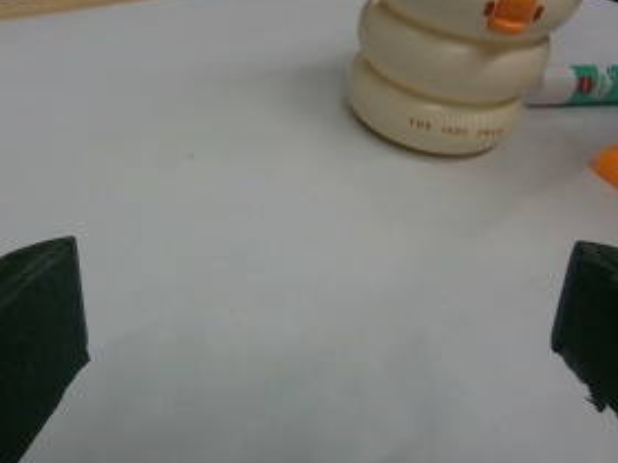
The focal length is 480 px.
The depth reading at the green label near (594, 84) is thirty-four centimetres.
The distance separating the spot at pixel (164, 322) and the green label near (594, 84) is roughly thirty-two centimetres.
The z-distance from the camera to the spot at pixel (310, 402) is sixteen centimetres.
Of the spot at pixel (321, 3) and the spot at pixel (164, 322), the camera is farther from the spot at pixel (321, 3).
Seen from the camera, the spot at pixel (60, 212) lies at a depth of twenty centimetres.
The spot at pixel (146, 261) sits nineteen centimetres from the camera.
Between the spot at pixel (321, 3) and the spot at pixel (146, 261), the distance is thirty-three centimetres.
